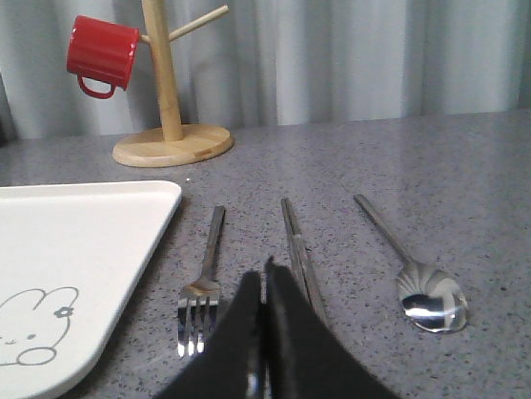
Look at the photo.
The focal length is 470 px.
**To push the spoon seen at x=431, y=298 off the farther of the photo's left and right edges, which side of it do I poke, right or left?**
right

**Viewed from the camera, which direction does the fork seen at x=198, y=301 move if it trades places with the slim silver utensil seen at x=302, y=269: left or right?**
right

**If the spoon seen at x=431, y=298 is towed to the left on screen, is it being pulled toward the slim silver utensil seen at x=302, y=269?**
yes

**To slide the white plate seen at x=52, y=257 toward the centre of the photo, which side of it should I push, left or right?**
left

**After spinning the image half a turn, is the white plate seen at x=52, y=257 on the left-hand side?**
no

